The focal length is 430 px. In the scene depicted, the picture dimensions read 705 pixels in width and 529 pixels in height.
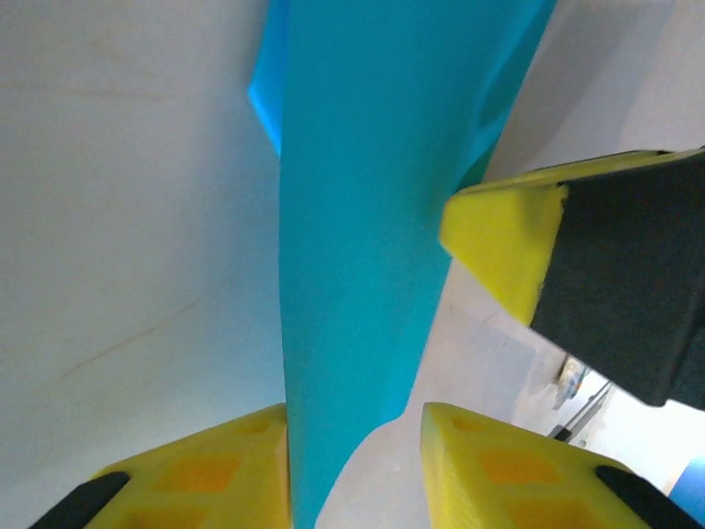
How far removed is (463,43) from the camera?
11.4cm

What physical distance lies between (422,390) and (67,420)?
13.7cm

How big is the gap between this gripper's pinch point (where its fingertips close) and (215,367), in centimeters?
3.6

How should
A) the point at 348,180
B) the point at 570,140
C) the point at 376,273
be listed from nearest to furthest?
the point at 348,180, the point at 376,273, the point at 570,140

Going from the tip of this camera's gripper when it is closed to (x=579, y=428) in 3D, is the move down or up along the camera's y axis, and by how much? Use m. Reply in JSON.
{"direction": "down", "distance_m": 0.185}

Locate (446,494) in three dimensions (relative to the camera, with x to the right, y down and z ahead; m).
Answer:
(0.015, 0.038, 0.070)

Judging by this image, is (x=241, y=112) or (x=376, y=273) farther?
(x=376, y=273)

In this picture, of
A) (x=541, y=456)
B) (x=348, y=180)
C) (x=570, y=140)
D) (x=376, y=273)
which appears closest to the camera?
(x=541, y=456)

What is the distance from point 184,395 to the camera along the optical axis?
98 mm

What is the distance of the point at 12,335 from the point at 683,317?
122mm

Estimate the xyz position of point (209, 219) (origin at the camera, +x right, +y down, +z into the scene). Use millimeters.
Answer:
(-28, -9, 86)

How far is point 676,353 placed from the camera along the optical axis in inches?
3.46

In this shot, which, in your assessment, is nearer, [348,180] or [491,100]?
[348,180]

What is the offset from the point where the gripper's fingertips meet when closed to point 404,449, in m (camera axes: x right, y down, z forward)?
(0.022, 0.050, 0.104)

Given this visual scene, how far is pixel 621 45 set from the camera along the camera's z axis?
19.1cm

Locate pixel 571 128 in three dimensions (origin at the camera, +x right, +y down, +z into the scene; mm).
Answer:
(95, -59, 188)

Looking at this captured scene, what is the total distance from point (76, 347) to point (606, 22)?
0.691 feet

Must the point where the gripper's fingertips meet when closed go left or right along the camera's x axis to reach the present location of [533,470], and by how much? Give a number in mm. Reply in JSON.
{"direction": "right", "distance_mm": 27}

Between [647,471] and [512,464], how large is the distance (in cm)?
77.1

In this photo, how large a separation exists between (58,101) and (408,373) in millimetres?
135

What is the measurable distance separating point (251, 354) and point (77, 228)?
5.1cm

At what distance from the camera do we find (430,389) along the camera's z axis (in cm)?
19.1

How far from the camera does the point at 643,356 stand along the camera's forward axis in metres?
0.090

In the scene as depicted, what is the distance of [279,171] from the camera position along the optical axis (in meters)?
0.092

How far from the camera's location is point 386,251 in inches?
4.70

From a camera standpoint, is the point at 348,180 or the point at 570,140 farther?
the point at 570,140

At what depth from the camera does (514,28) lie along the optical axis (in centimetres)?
12.9
